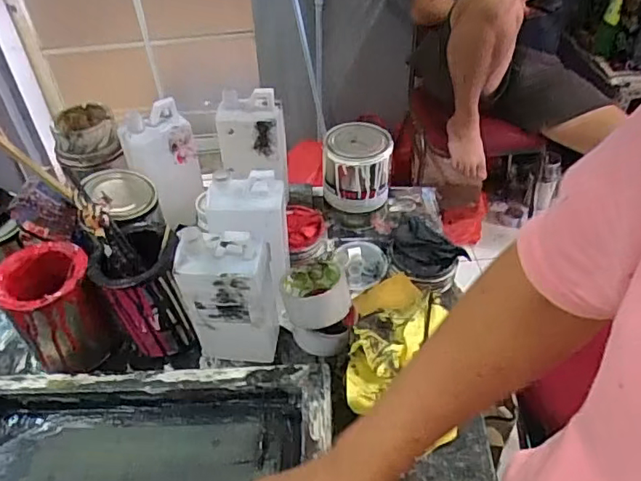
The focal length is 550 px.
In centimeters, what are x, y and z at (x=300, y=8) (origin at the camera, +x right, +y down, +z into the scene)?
(-7.3, -84.6, 196.5)

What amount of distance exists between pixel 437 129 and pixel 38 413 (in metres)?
1.42

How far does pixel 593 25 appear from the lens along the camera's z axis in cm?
194.7

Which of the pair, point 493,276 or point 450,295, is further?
point 450,295

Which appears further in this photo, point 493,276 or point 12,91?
point 12,91

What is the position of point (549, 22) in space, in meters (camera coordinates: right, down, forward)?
(0.741, -0.707, 1.777)

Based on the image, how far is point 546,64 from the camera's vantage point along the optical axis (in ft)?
5.95

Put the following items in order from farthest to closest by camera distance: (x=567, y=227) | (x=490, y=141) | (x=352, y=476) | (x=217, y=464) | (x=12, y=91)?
(x=12, y=91) > (x=490, y=141) > (x=217, y=464) > (x=352, y=476) > (x=567, y=227)

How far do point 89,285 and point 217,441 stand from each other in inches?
9.48

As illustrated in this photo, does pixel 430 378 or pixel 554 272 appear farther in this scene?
pixel 430 378

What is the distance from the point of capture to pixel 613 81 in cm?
191.1

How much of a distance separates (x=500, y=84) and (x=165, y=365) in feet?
4.71

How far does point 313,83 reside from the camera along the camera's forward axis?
2439 mm

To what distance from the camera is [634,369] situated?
277 mm

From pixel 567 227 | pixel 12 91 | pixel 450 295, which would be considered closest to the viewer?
pixel 567 227

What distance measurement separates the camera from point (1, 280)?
0.65 metres

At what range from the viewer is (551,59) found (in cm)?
181.8

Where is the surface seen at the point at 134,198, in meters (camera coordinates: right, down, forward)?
(-0.260, -0.058, 0.748)

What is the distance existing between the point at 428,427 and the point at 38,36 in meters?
2.46

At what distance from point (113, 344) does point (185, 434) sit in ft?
0.58

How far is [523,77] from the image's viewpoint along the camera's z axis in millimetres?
1779

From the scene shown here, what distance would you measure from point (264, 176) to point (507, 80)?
52.65 inches

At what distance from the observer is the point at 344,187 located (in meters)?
0.86
